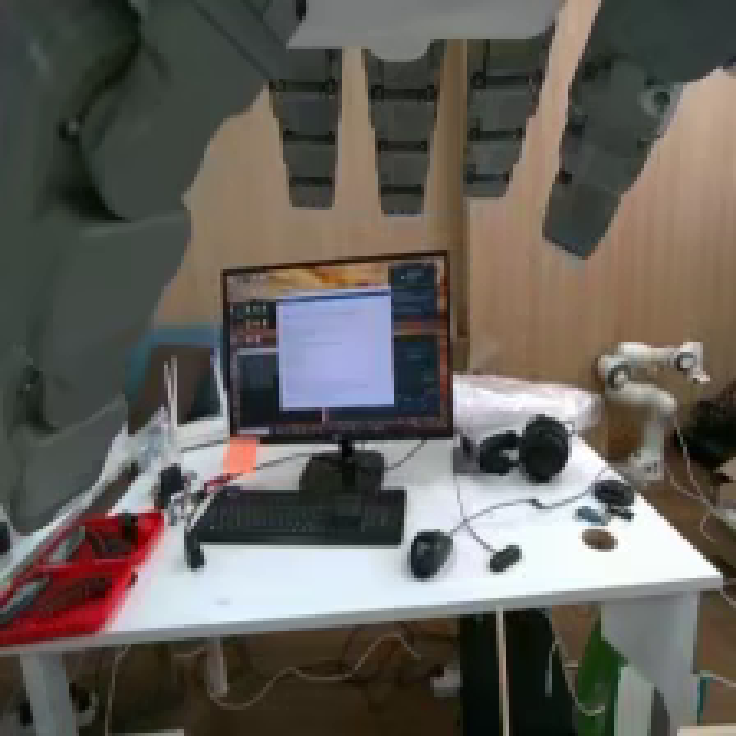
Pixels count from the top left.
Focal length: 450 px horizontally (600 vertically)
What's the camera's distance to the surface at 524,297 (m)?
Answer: Looks like 2.437 m.
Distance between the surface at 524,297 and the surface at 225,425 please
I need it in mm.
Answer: The distance is about 1700 mm.
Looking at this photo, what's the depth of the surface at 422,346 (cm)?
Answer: The surface at 422,346 sits about 100.2 cm away.
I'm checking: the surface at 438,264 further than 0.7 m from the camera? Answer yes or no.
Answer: Yes
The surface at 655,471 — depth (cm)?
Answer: Maybe 242.1 cm.
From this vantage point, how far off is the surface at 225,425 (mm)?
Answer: It's about 1401 mm away.
